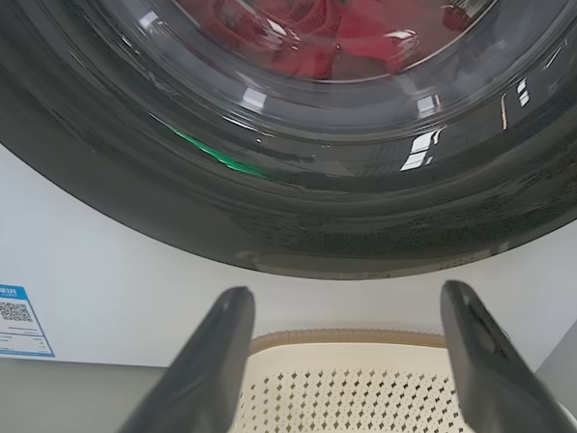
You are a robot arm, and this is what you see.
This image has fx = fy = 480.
[INFO] sensor-to-clothes located at column 382, row 14 distance: 12.6 in
[INFO] the spot at column 4, row 197 observed depth: 13.5 in
[INFO] point-to-point distance the clothes located at column 382, row 14–the spot at column 545, row 303: 11.4 in
[INFO] depth reading for the spot at column 538, row 324: 16.5 in
[INFO] the spot at column 545, row 303 depth (from camera): 15.7 in
[INFO] Euclidean distance the spot at column 495, row 36 to the spot at column 279, row 126: 5.9 in
[INFO] the spot at column 229, row 151 camera range: 11.3 in
